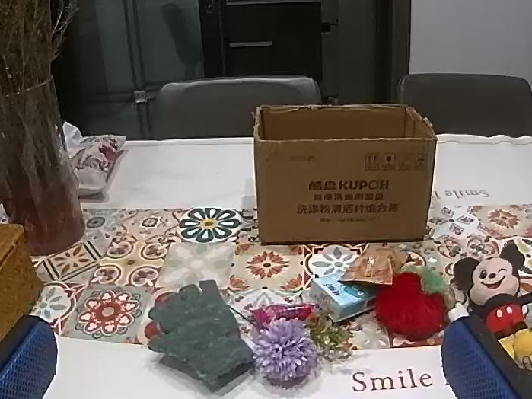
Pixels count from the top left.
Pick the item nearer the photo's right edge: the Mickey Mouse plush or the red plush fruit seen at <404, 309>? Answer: the Mickey Mouse plush
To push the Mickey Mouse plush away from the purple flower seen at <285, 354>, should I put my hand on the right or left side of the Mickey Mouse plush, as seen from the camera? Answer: left
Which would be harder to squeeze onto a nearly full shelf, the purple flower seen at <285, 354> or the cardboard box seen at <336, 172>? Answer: the cardboard box
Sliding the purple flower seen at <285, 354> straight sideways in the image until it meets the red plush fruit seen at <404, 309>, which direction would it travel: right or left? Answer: right
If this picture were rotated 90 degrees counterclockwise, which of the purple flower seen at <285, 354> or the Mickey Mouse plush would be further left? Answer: the Mickey Mouse plush
